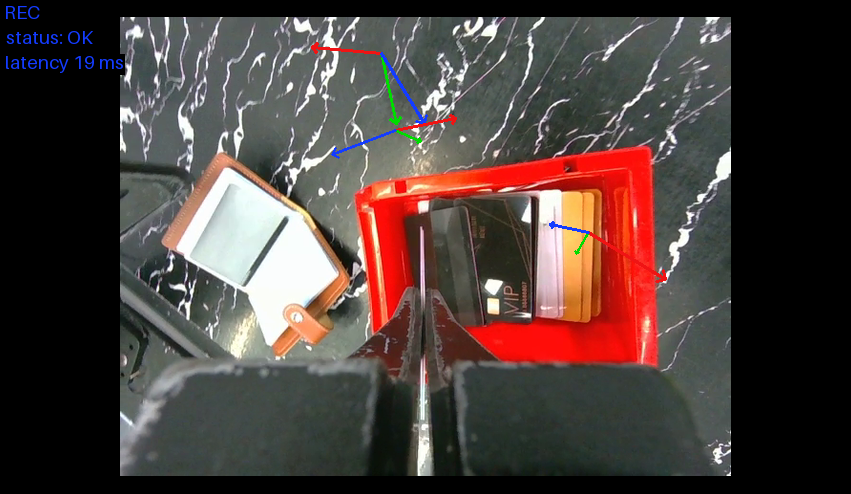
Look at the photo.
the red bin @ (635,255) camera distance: 17.8 centimeters
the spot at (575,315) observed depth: 24.6 centimeters
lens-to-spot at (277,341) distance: 31.4 centimeters
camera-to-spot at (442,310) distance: 11.6 centimeters
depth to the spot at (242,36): 31.6 centimeters
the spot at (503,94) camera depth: 25.8 centimeters
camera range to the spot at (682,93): 22.6 centimeters
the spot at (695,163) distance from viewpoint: 23.0 centimeters
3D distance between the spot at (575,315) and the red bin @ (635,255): 7.9 centimeters
